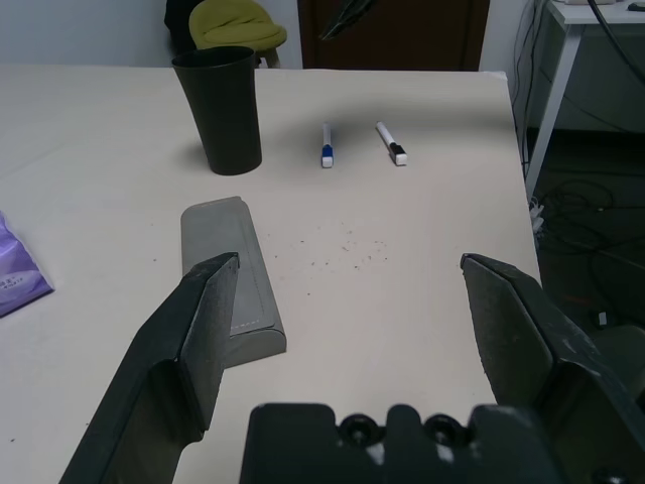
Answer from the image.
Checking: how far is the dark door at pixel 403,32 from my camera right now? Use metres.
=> 1.944 m
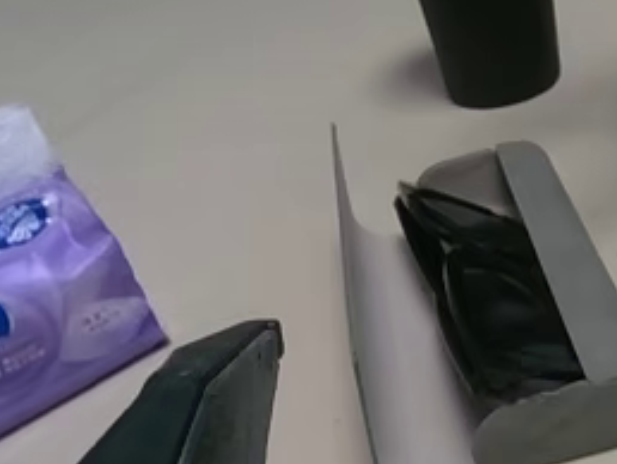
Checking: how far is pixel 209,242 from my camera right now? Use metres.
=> 0.436 m
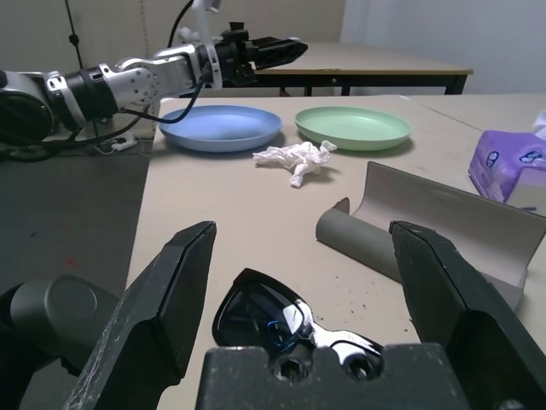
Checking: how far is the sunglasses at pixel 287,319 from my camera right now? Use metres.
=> 0.202 m
